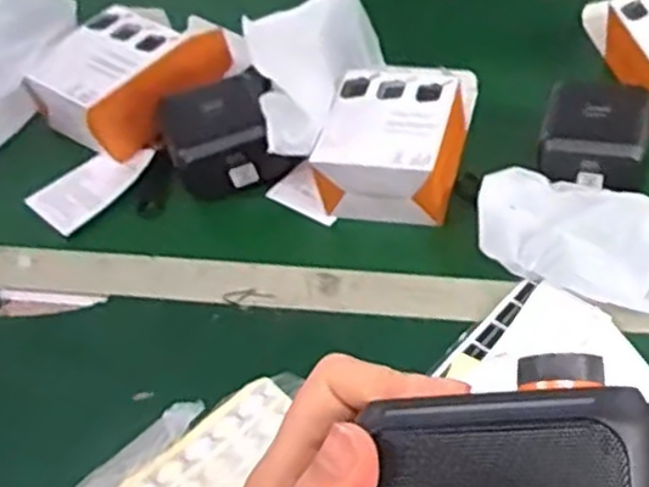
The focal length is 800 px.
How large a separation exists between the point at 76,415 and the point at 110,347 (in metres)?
0.056

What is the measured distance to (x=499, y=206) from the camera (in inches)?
23.29

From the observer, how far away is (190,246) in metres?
0.751

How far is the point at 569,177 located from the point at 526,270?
107mm

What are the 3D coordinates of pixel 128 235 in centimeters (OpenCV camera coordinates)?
(-15.4, -0.3, 74.8)

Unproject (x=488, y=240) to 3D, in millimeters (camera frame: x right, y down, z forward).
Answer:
(124, -3, 587)

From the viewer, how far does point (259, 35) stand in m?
0.642

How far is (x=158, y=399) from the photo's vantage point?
58.4 centimetres

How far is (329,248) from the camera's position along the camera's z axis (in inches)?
27.66

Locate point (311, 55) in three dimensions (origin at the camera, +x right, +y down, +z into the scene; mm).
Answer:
(-2, -146, 667)

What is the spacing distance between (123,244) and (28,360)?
13.4 cm

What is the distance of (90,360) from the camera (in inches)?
25.04

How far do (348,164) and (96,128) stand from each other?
245 mm

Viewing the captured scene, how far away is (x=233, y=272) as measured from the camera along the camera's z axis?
2.200ft

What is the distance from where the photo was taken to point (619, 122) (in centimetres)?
60.4

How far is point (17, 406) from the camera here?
0.630m
